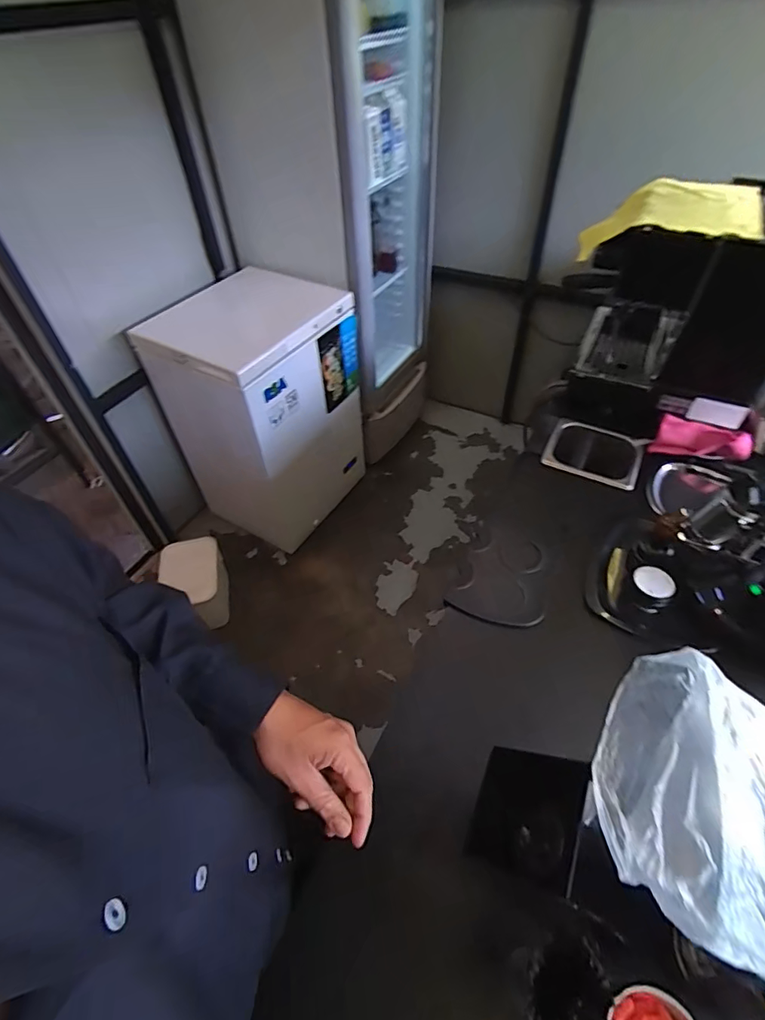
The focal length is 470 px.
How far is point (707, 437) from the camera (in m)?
0.918
